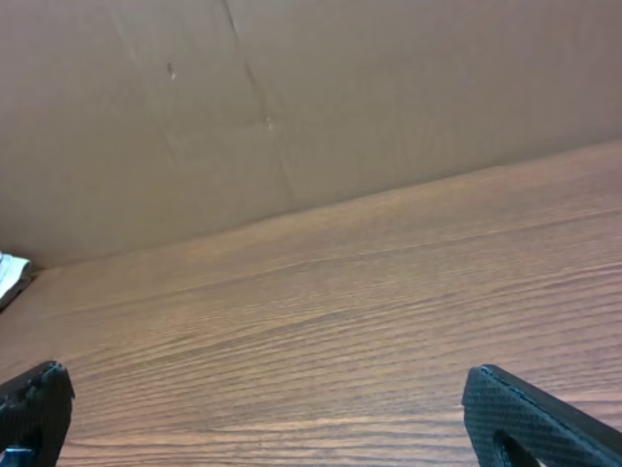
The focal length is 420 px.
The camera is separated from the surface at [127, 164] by 24 inches.
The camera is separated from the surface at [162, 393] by 15 inches.
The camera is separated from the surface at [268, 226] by 25 inches.
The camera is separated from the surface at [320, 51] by 21 inches.
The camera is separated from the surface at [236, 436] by 12 inches.
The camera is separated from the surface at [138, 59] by 21 inches.
